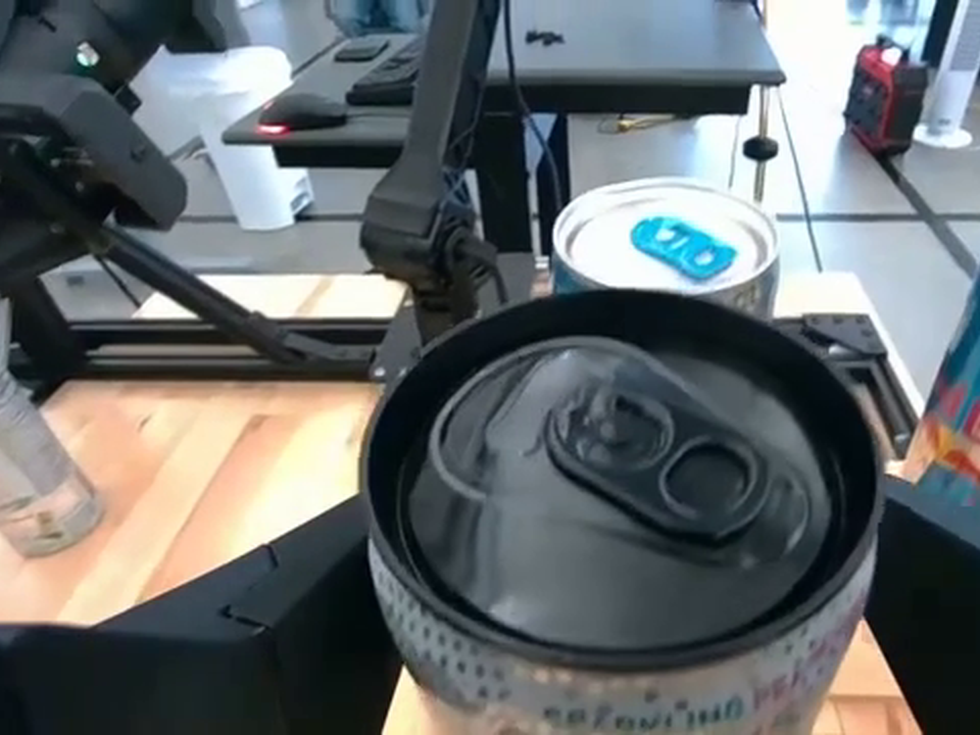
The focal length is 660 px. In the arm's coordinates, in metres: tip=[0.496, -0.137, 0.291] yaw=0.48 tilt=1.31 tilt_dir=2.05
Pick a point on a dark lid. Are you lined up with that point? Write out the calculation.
Dark lid: pixel (625, 470)
Where the gripper would land if lowered vertically: (643, 483)
Gap right in the picture: about -0.005 m
Gap up in the picture: about -0.018 m
Picture right, in the arm's axes = (cos(yaw), sin(yaw)) = (cos(0.48), sin(0.48)) = (0.887, 0.462)
Picture up, in the arm's axes = (-sin(yaw), cos(yaw)) = (-0.462, 0.887)
Move = gap right * picture right + gap up * picture up = -0.005 * (0.887, 0.462) + (-0.018) * (-0.462, 0.887) = (0.004, -0.018) m
Goal = tip + move = (0.496, -0.137) + (0.004, -0.018) = (0.500, -0.155) m
Length of the move = sqrt(0.004^2 + (-0.018)^2) = 0.018 m
Lined up (within 0.02 m)? 0.018 < 0.02, so yes
